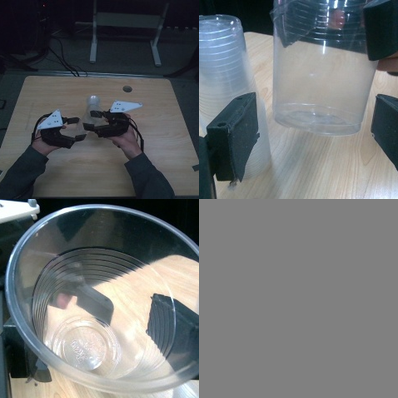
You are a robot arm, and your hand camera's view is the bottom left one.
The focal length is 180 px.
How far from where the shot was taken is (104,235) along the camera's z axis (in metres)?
0.105

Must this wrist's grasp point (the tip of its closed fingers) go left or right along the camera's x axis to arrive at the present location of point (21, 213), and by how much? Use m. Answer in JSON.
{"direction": "left", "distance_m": 0.061}

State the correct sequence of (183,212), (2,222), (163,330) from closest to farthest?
(163,330)
(2,222)
(183,212)

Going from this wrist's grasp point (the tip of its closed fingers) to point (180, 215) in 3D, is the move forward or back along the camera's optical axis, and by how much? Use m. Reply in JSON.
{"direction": "forward", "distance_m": 1.123}

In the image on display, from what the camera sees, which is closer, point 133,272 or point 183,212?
point 133,272

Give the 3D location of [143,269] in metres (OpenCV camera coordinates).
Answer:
(0.026, -0.017, 0.112)

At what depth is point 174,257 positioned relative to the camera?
3.71 inches

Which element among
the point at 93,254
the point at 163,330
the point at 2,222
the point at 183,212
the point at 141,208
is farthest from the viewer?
the point at 183,212

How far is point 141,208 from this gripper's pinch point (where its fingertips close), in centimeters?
109.9

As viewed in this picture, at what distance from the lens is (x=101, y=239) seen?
107 millimetres

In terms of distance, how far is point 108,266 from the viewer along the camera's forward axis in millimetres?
124

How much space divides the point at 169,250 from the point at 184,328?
0.133 feet

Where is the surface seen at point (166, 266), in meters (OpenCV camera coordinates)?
(0.035, -0.017, 0.099)

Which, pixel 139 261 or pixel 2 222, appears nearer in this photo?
pixel 139 261

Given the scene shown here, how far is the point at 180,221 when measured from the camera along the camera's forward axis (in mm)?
1255

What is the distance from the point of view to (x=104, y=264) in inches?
4.85

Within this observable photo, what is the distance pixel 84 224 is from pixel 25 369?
0.251 feet

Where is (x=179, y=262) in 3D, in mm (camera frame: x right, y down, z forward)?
(39, -18, 93)

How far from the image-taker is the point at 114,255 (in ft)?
0.386

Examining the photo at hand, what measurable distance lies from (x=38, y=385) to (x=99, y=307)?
224 mm

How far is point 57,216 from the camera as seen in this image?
3.29 inches

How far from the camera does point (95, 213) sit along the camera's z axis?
92mm

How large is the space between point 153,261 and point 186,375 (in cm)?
6.3

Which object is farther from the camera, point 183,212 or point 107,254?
point 183,212

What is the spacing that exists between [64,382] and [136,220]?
269mm

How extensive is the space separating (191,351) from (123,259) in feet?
0.221

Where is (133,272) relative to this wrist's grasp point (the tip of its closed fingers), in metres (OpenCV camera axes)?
(0.024, -0.023, 0.006)
